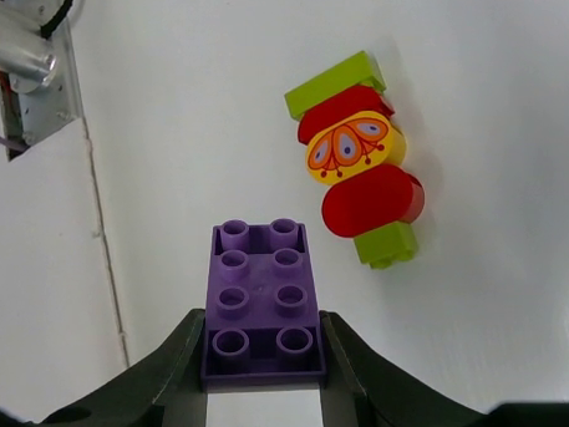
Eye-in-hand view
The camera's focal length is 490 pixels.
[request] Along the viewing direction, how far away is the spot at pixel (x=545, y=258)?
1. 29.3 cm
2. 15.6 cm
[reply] 1.
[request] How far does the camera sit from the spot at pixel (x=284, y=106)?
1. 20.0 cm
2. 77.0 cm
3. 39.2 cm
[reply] 3.
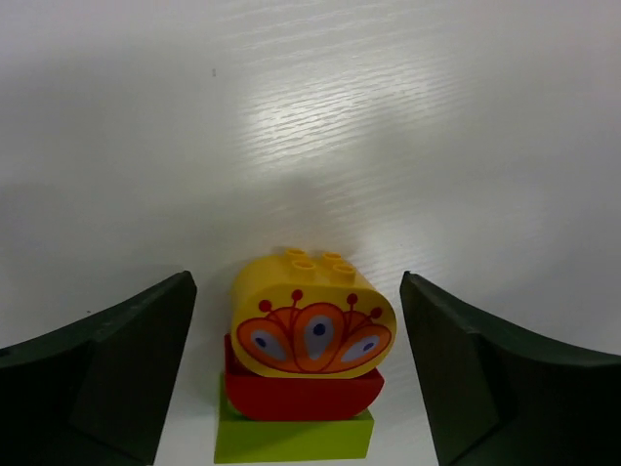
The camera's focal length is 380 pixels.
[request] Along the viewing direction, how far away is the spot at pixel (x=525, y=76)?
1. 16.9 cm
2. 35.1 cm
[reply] 1.
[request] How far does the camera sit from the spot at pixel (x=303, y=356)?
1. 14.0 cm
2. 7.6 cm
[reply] 1.
